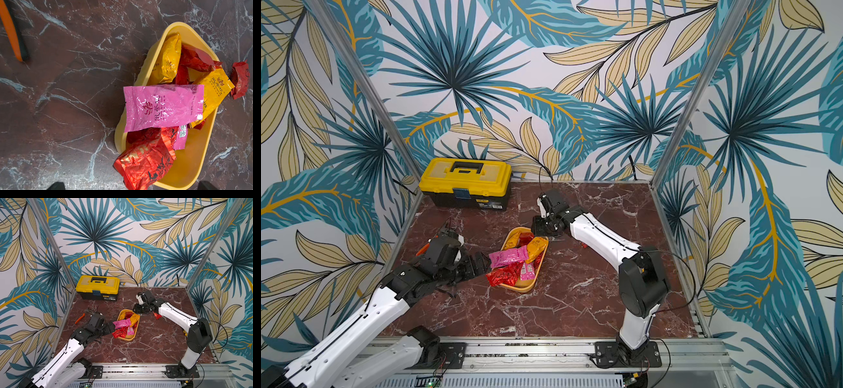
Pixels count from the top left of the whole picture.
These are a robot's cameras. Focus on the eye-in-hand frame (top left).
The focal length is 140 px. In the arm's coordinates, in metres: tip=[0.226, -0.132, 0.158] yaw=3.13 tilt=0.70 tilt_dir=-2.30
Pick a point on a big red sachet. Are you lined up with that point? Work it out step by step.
Big red sachet: at (145, 165)
Spot straight below the gripper: (86, 145)
Error right in the picture ≈ 0.049 m
Error up in the picture ≈ -0.010 m
Picture right, in the arm's axes = (cos(yaw), sin(yaw)) = (cos(3.13), sin(3.13)) = (-1.000, 0.012)
Picture up, in the arm's axes = (-sin(yaw), cos(yaw)) = (-0.012, -1.000)
Move = error right * picture right + error up * picture up = 0.049 * (-1.000, 0.012) + (-0.010) * (-0.012, -1.000) = (-0.049, 0.011) m
Target = tip + move = (0.226, -0.132) + (-0.049, 0.011) = (0.177, -0.121) m
Distance to move = sqrt((-0.049)^2 + 0.011^2) = 0.050 m
Lined up (within 0.02 m)? 0.050 >= 0.02, so no
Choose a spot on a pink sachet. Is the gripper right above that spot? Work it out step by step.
Pink sachet: at (162, 107)
Spot straight below the gripper: (86, 145)
Error right in the picture ≈ 0.074 m
Error up in the picture ≈ 0.053 m
Picture right, in the arm's axes = (cos(yaw), sin(yaw)) = (cos(3.13), sin(3.13)) = (-1.000, 0.012)
Picture up, in the arm's axes = (-sin(yaw), cos(yaw)) = (-0.012, -1.000)
Move = error right * picture right + error up * picture up = 0.074 * (-1.000, 0.012) + 0.053 * (-0.012, -1.000) = (-0.075, -0.052) m
Target = tip + move = (0.226, -0.132) + (-0.075, -0.052) = (0.151, -0.184) m
Distance to move = sqrt((-0.075)^2 + (-0.052)^2) = 0.091 m
Lined up (within 0.02 m)? 0.091 >= 0.02, so no
